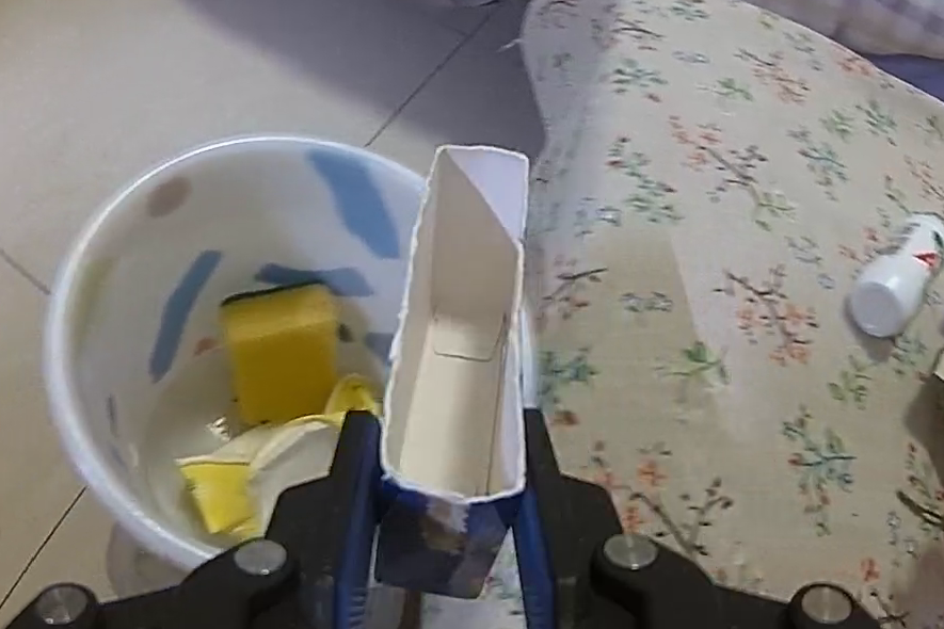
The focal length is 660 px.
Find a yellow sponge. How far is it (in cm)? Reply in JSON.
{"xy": [282, 334], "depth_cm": 32.8}
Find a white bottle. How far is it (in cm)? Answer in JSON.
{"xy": [885, 301], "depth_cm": 26.4}
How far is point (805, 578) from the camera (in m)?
0.207
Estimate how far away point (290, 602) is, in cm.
7.1
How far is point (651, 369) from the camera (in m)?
0.248
